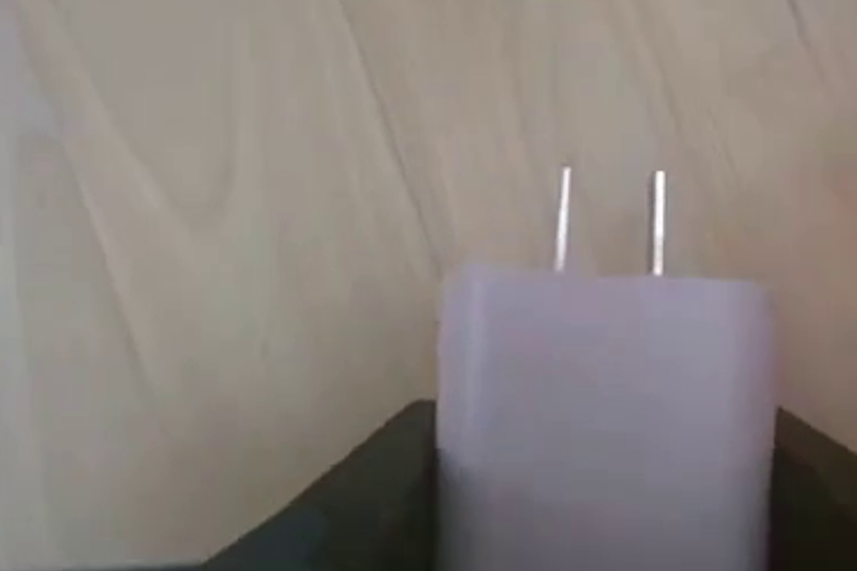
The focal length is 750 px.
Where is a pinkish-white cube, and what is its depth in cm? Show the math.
Pixel: (599, 445)
Endpoints: (437, 454), (770, 468)
Span in pixels = √((770 - 437)² + (468 - 454)²) = 333 px
True span ≈ 3.8 cm
Depth = focal length · true span / span in pixels = 750 · 3.8 / 333 = 8.6 cm
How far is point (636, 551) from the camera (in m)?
0.081
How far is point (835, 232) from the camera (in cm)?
10.8
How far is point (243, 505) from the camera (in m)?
0.102
